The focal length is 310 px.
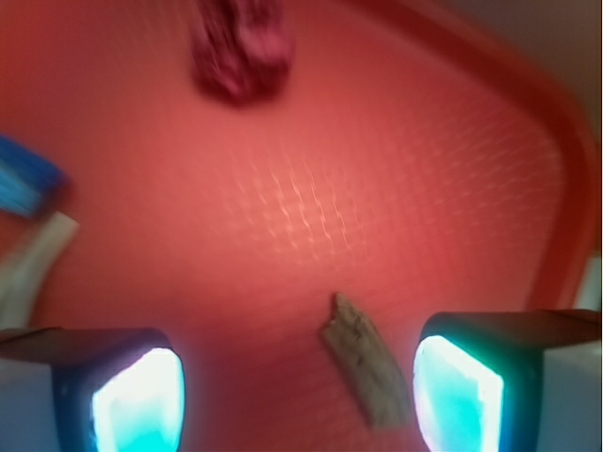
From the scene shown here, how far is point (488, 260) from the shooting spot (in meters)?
0.17

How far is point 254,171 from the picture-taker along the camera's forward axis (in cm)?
15.7

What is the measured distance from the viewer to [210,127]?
15.7 cm

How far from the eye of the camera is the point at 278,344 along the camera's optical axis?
5.90 inches

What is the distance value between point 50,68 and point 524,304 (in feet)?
0.94

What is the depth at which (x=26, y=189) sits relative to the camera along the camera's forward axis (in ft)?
0.40

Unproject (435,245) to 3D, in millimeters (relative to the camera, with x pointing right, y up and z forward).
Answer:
(79, -8, 163)

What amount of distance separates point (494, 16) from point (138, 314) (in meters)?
0.25

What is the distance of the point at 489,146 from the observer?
17.2 cm

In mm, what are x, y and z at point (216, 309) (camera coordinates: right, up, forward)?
(-34, -38, 149)

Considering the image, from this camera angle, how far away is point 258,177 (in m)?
0.16

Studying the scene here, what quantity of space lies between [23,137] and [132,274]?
9.1 cm

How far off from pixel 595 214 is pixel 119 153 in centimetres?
27.1

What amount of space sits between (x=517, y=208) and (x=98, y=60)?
0.24 metres

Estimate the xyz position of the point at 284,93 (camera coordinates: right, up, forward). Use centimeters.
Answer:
(-0.1, 7.2, 16.2)

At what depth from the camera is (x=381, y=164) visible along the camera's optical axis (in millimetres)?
164

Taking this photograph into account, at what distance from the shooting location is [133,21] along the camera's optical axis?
15.8 centimetres

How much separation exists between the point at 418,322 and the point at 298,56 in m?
0.15
